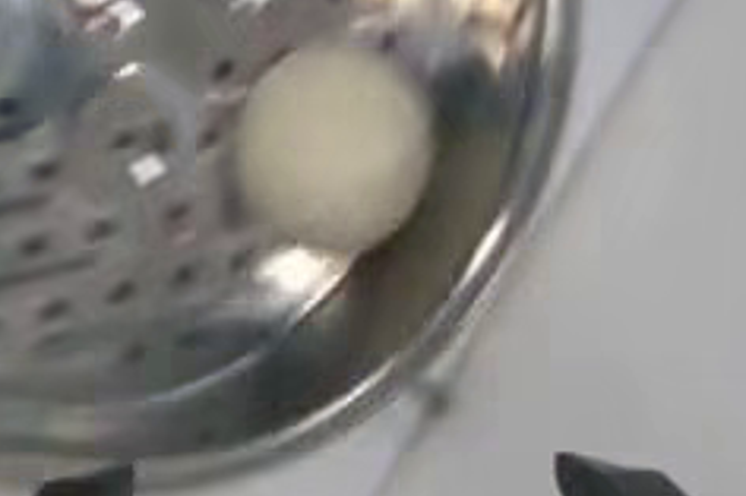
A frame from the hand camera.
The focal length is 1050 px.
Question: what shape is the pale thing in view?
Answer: It looks round.

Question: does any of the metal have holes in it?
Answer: Yes, it's perforated.

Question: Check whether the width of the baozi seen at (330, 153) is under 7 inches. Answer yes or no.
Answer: yes

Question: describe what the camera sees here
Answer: A blurry close-up of a round, cream-coloured item in a shiny metal pan with a perforated bottom, sitting on a light grey surface, with two dark gripper tips at the bottom edge.

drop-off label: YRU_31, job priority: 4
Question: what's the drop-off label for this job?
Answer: The drop-off label is YRU_31.

